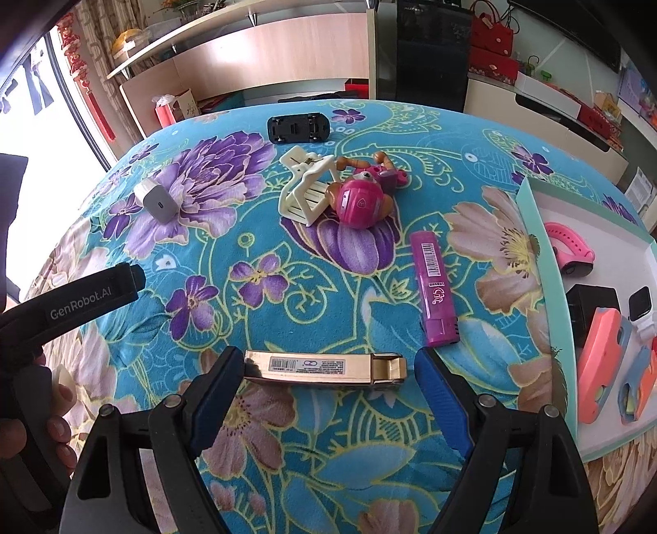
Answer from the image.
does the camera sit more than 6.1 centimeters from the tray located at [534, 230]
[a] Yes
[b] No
a
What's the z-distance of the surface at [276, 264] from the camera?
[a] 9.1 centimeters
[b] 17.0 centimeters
b
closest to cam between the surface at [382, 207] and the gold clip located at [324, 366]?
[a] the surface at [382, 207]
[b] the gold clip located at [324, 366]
b
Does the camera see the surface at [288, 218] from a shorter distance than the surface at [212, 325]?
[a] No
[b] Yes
a
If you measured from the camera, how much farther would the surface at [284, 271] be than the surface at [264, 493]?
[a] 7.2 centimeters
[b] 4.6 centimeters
a
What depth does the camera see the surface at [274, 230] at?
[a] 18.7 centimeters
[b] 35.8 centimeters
a
